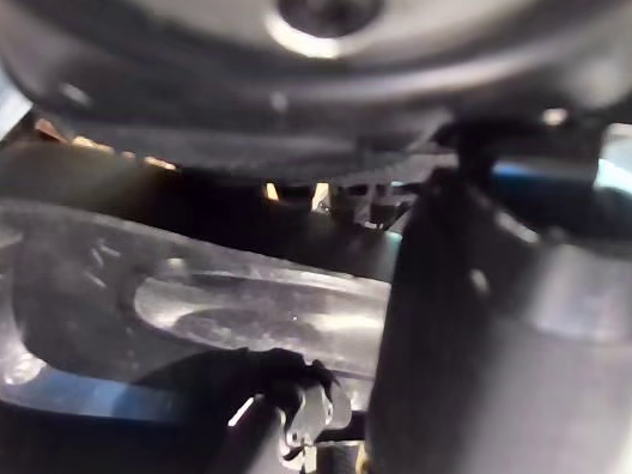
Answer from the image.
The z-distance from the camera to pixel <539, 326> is 42 millimeters.
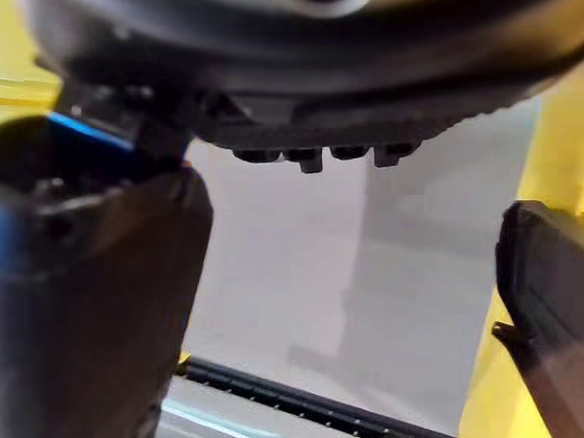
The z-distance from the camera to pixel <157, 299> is 66 millimeters.
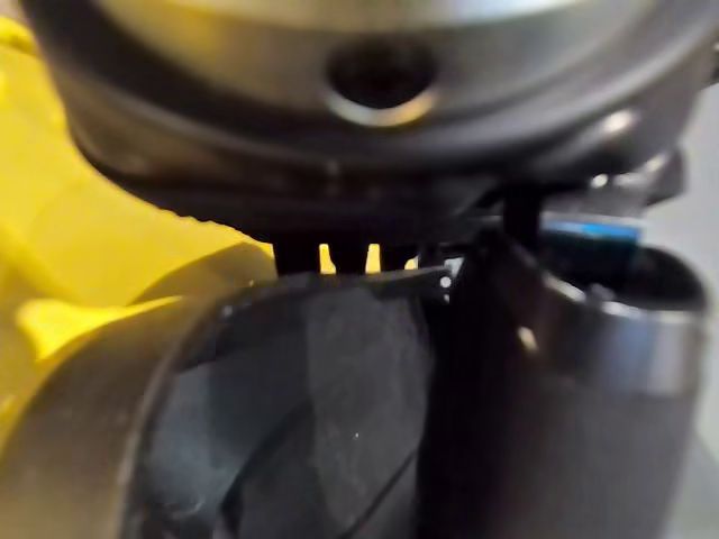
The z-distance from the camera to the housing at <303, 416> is 78 millimeters.
